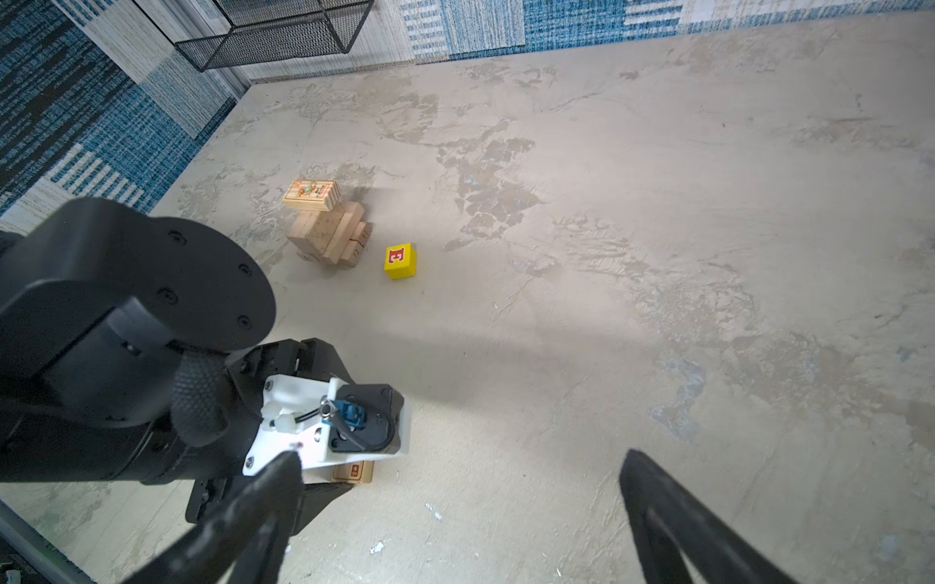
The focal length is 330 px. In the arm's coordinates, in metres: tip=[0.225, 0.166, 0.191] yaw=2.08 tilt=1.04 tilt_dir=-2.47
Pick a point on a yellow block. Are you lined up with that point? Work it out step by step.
Yellow block: pixel (401, 254)
Where the gripper would land if lowered straight down: (524, 492)
Error right in the picture ≈ -0.107 m
Error up in the picture ≈ 0.207 m
Picture right, in the arm's axes = (cos(yaw), sin(yaw)) = (cos(2.08), sin(2.08)) = (-0.487, 0.873)
Picture up, in the arm's axes = (-sin(yaw), cos(yaw)) = (-0.873, -0.487)
Move = error right × picture right + error up × picture up = -0.107 × (-0.487, 0.873) + 0.207 × (-0.873, -0.487) = (-0.129, -0.194) m
Goal = tip + move = (0.225, 0.166) + (-0.129, -0.194) = (0.096, -0.028) m
Length of the move = √((-0.129)² + (-0.194)²) = 0.233 m
Lined up (within 0.02 m)? 0.233 ≥ 0.02, so no
